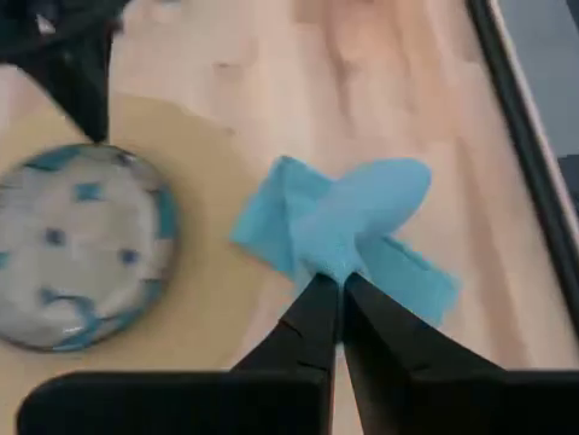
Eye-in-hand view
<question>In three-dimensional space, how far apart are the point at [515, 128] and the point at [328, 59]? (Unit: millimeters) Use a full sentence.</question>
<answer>The straight-line distance between the point at [515, 128] and the point at [328, 59] is 236 millimetres.</answer>
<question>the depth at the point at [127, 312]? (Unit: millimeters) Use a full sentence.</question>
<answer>The distance between the lens and the point at [127, 312] is 374 millimetres.</answer>
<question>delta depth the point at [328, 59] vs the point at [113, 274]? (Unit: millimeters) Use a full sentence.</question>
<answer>Subtracting the depth of the point at [113, 274] from that of the point at [328, 59] gives 92 millimetres.</answer>
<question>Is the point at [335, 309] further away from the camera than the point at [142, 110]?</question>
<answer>Nope.</answer>
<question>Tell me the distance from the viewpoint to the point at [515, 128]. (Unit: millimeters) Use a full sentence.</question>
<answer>The range from the camera to the point at [515, 128] is 442 millimetres.</answer>
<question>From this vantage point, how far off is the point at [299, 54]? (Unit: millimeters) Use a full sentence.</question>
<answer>From where the picture was taken, the point at [299, 54] is about 492 millimetres away.</answer>
